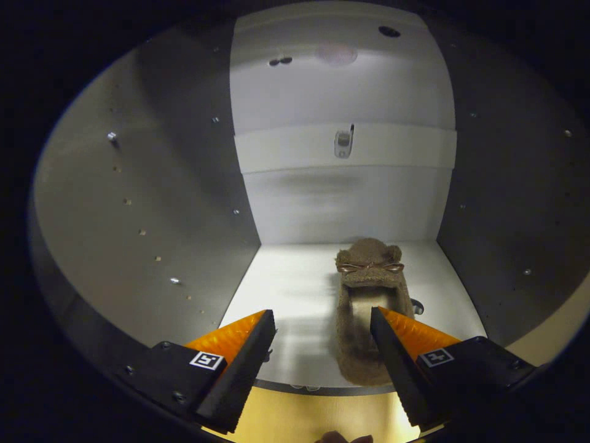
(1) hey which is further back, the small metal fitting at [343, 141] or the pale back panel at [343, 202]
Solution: The pale back panel is more distant.
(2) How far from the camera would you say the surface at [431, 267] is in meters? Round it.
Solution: 0.27 m.
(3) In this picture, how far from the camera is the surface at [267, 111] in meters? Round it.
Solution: The camera is 0.26 m from the surface at [267, 111].
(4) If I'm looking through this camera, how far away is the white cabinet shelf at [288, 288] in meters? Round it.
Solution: 0.28 m or so.
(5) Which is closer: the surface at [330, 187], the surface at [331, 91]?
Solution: That's the surface at [331, 91].
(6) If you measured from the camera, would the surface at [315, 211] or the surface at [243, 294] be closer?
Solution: The nearer one is the surface at [243, 294].
